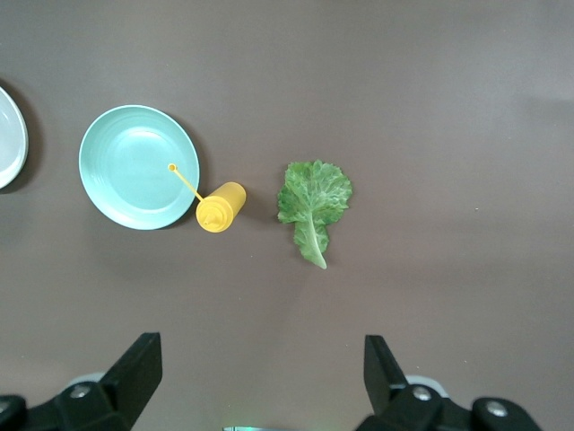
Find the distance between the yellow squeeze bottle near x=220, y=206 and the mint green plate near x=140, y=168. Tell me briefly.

Looks like 8.8 inches.

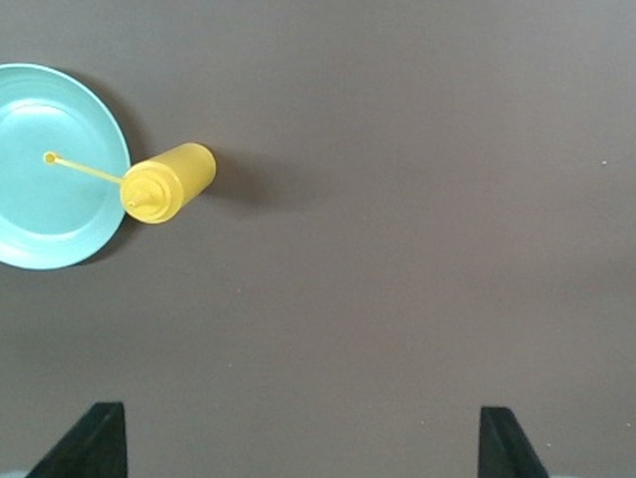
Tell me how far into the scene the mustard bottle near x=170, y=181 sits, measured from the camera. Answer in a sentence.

Its depth is about 18.0 inches.

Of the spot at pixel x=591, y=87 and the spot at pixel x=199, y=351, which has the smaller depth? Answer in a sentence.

The spot at pixel x=591, y=87 is closer to the camera.

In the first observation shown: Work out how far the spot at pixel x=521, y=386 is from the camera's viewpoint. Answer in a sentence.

Its depth is about 24.6 inches.

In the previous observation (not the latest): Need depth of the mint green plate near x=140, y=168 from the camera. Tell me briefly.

Around 22.5 inches.

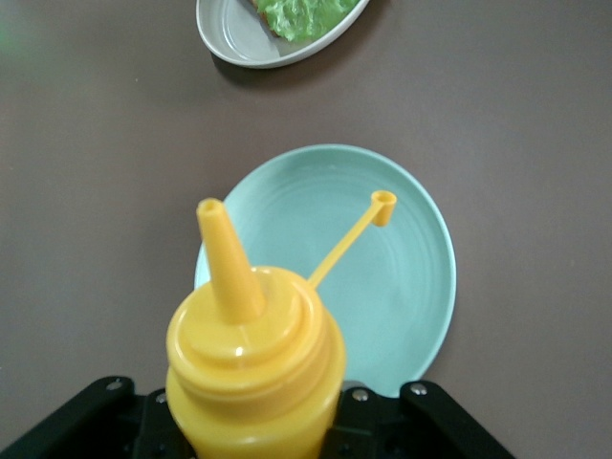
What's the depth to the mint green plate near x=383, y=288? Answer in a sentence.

It's 10.2 inches away.

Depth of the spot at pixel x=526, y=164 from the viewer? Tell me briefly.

About 9.9 inches.

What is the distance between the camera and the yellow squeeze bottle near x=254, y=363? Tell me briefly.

3.5 inches, roughly.

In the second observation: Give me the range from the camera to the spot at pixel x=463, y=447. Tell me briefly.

25.6 inches, roughly.

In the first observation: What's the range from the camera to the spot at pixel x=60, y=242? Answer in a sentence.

Its depth is about 24.3 inches.

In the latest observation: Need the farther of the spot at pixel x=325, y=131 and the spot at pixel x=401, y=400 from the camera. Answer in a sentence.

That's the spot at pixel x=325, y=131.

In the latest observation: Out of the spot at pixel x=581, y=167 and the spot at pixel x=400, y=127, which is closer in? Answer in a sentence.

That's the spot at pixel x=581, y=167.

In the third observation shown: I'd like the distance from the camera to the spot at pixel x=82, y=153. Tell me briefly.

Maybe 17.2 inches.

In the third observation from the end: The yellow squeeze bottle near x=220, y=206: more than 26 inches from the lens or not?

No

